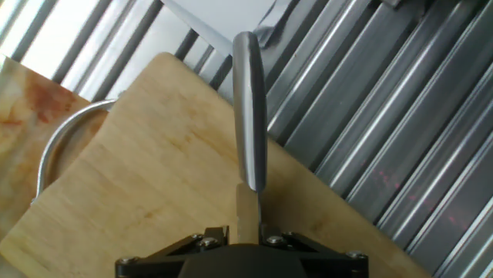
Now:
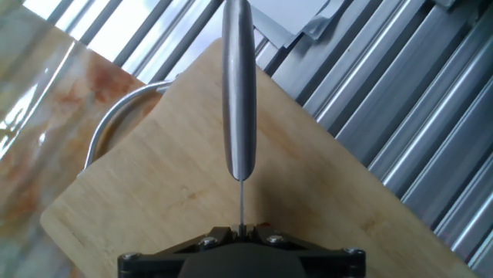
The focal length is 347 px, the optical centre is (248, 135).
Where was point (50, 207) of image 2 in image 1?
[8, 236]
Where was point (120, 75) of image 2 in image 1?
[60, 93]
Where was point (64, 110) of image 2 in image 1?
[6, 133]
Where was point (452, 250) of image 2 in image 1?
[393, 240]
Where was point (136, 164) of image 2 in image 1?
[89, 189]
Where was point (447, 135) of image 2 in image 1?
[390, 135]
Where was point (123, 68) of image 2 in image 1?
[63, 85]
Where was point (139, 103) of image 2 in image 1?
[84, 124]
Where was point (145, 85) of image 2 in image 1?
[88, 102]
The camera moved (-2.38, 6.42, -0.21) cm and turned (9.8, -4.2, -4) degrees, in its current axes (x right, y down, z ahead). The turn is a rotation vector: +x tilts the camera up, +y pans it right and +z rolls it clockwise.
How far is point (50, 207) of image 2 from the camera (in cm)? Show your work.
Same point in image 1: (8, 236)
Lens distortion: small
With the camera's turn undone = (8, 236) rotated by (-9.8, 4.2, 4) degrees = (22, 281)
Parallax in y = 281 - 207 = 74 px
Pixels from centre = 281 - 135 = 146 px
Depth = (focal length * move down - pixels from centre * move ahead) / parallax = (347 * 6.42 - 146 * (-0.21)) / 74 = (2227.74 - (-30.66)) / 74 = 2258.4 / 74 = 30.5 cm
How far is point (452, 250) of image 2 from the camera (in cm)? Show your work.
Same point in image 1: (393, 240)
Lens distortion: small
With the camera's turn undone = (393, 240) rotated by (-9.8, 4.2, 4) degrees = (425, 327)
Parallax in y = 327 - 250 = 77 px
Pixels from centre = 327 - 135 = 192 px
Depth = (focal length * move down - pixels from centre * move ahead) / parallax = (347 * 6.42 - 192 * (-0.21)) / 77 = (2227.74 - (-40.32)) / 77 = 2268.06 / 77 = 29.5 cm
